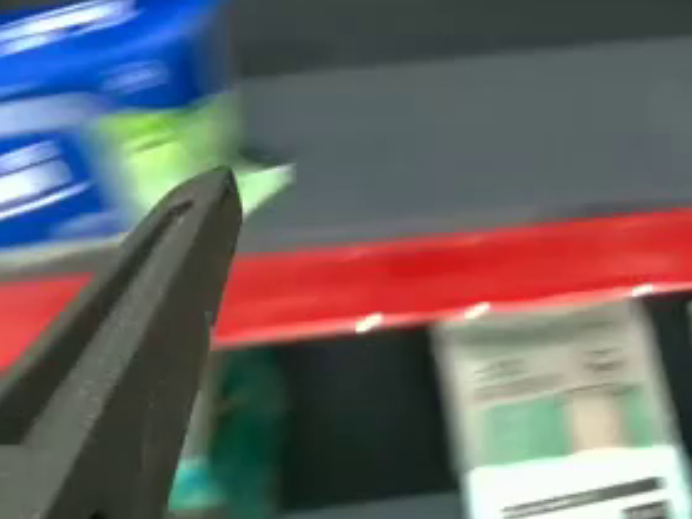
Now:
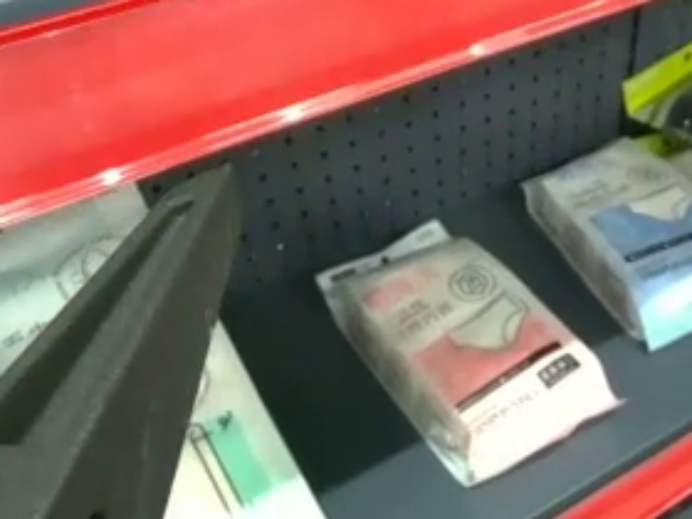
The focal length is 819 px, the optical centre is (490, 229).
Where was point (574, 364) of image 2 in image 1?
out of view
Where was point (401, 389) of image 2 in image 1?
out of view
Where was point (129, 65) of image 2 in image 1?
out of view
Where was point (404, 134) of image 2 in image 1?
out of view
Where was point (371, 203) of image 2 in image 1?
out of view
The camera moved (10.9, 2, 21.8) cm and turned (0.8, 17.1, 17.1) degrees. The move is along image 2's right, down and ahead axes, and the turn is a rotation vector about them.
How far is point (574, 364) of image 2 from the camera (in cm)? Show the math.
Match in image 1: out of view, so can't triangulate
Estimated depth ≈ 57.4 cm
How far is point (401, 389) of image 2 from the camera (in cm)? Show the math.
Match in image 1: out of view, so can't triangulate
Estimated depth ≈ 59.1 cm
